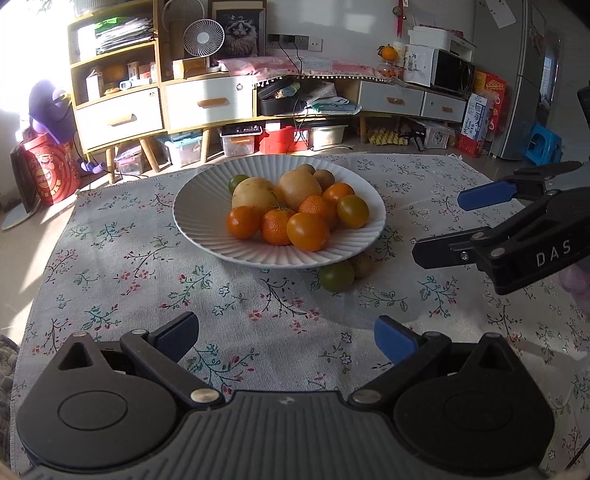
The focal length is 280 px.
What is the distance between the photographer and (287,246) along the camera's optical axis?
0.193 metres

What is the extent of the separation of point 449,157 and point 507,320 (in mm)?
372

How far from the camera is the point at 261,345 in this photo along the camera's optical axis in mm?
145

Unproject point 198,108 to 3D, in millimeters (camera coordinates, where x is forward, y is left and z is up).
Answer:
(769, 283, 466)

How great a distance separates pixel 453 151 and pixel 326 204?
1.439 meters

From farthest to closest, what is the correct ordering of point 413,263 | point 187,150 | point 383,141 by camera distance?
point 383,141
point 187,150
point 413,263

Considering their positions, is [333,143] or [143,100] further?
[333,143]

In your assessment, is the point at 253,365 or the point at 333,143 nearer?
the point at 253,365

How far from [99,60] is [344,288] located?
96.6 centimetres

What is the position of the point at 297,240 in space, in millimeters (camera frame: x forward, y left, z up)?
(174, -7, 8)

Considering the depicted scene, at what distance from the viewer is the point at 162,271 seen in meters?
0.181

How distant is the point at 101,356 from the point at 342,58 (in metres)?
1.314

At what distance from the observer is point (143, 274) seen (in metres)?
0.179

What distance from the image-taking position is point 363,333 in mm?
153

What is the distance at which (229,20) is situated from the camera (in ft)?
2.378

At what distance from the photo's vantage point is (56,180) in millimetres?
704

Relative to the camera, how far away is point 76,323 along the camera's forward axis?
0.454 feet
